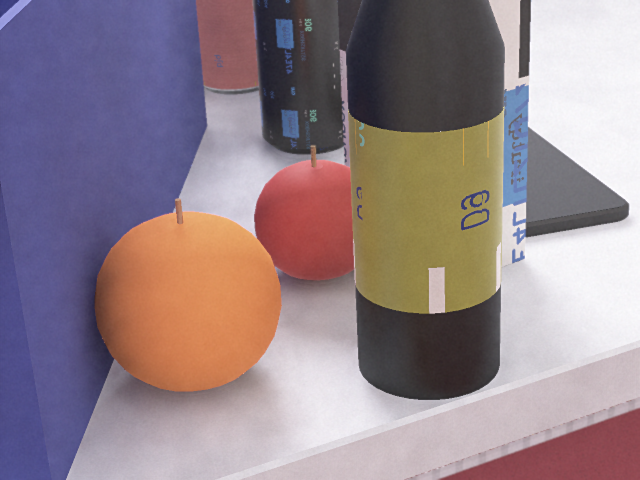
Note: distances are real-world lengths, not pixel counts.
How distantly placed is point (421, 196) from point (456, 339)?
64mm

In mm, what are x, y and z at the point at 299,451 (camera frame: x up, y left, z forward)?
(-81, 8, 469)

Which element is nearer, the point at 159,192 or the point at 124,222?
the point at 124,222

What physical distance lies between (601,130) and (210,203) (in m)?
0.25

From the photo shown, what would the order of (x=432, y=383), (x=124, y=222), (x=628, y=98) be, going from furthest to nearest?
(x=628, y=98) > (x=124, y=222) > (x=432, y=383)

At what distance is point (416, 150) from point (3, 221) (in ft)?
0.49

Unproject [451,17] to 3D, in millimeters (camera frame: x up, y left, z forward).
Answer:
(79, -47, 437)

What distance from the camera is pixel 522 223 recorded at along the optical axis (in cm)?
59.7

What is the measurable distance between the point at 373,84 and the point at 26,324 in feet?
0.49

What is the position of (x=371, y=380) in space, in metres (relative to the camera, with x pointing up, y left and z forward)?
(-0.058, -0.021, 0.509)

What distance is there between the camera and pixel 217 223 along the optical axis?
1.630ft

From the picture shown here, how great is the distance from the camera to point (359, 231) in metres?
0.48

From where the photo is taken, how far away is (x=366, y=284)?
491 millimetres

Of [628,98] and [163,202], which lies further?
[628,98]

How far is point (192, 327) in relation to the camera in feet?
1.55

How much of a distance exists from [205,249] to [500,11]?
175 mm

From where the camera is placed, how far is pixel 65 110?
470 mm

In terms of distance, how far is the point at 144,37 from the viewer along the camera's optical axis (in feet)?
2.02

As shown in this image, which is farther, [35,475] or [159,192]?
[159,192]

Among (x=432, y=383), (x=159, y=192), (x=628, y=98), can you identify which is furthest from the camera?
(x=628, y=98)

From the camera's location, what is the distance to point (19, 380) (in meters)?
0.42

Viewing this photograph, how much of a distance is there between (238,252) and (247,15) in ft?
1.27

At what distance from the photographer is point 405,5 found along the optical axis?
0.44 meters
